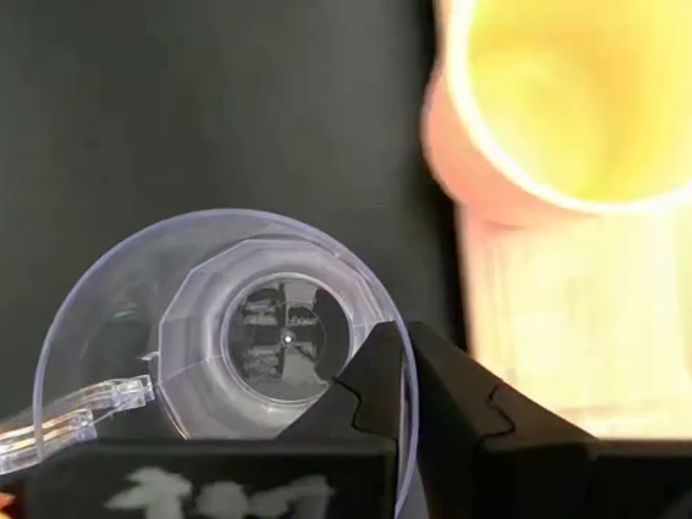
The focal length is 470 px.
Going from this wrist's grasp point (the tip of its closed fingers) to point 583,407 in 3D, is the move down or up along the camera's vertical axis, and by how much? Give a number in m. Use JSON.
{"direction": "down", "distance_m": 0.045}

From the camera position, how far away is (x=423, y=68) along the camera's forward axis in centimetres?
24.1

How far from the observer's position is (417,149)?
0.24m

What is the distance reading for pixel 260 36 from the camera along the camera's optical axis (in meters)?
0.24

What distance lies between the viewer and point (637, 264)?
0.20 metres

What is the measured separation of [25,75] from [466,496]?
29.1 cm

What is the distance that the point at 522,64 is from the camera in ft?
0.60

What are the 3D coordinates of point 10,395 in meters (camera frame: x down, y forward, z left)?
(0.074, 0.258, 0.181)

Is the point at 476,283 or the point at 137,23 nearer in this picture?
the point at 476,283

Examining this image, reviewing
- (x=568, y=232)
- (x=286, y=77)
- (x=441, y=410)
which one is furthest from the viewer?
(x=286, y=77)

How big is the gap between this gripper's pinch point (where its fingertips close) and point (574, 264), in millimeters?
130

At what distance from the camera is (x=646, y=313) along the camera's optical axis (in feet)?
0.67

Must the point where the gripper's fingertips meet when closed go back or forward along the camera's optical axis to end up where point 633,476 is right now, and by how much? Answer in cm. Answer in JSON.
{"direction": "back", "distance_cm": 7.3}

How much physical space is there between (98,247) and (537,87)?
0.23m

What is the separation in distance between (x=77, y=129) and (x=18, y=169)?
0.04 metres

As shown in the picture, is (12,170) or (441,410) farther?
(12,170)

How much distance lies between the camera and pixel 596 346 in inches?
8.10

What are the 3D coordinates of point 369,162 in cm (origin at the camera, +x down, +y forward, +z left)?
(-5.0, 24.4, -1.2)

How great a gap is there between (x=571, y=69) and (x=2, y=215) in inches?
11.17

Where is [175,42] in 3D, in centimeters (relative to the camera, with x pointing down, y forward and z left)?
(-11.1, 24.5, 8.8)

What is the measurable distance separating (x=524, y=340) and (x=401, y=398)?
0.15m

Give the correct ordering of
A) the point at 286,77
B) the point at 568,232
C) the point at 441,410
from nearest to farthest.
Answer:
1. the point at 441,410
2. the point at 568,232
3. the point at 286,77

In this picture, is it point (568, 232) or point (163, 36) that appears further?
point (163, 36)

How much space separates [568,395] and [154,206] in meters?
0.22

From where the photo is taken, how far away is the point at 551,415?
6.4 cm

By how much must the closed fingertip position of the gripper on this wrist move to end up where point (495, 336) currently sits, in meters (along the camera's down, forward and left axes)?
(0.014, 0.096, -0.052)

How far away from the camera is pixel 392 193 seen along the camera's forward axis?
244mm
